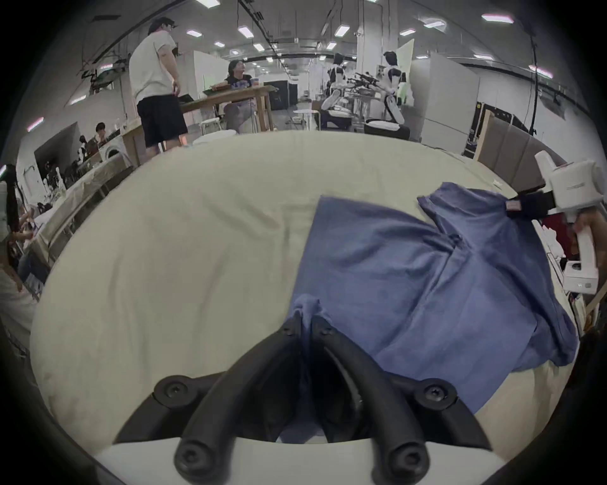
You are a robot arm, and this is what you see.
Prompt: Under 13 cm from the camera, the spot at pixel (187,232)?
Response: No

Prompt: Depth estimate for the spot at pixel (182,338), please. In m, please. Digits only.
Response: 0.138

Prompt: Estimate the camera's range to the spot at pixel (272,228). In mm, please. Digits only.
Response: 246

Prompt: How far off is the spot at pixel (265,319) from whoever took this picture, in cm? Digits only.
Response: 15.9

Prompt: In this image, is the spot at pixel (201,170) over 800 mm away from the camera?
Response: No

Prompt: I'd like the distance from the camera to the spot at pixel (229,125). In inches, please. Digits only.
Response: 68.8

